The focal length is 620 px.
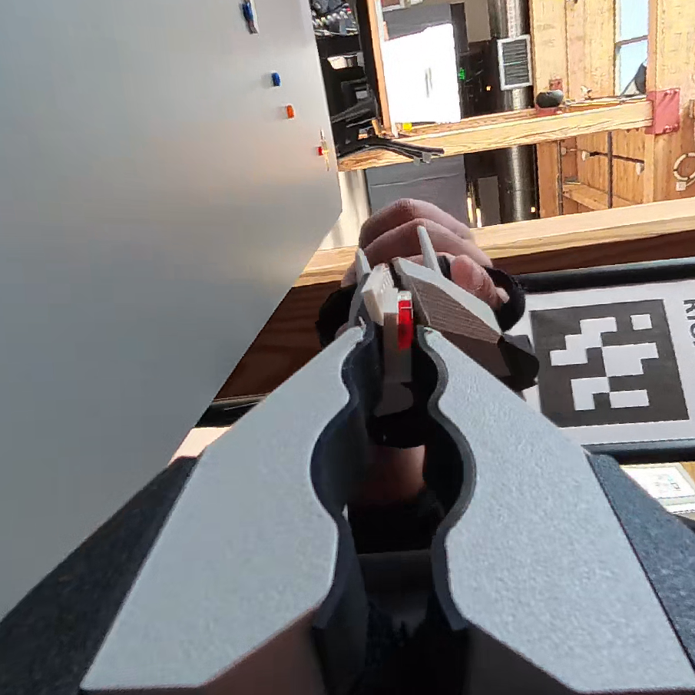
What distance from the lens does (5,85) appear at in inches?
5.34

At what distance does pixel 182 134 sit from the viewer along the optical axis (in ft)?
0.75

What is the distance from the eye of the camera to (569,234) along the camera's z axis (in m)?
0.81

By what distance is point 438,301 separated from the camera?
0.682ft

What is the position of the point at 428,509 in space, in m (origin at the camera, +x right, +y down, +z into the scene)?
(0.058, 0.112, 0.407)

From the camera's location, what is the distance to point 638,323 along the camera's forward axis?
0.67 meters

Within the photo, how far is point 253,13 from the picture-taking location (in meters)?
0.36

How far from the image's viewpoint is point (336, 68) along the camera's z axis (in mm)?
3468

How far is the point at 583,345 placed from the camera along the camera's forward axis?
67.7 centimetres

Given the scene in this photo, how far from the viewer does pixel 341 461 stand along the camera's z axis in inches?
3.95

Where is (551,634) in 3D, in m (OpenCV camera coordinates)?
(0.023, 0.033, 0.065)
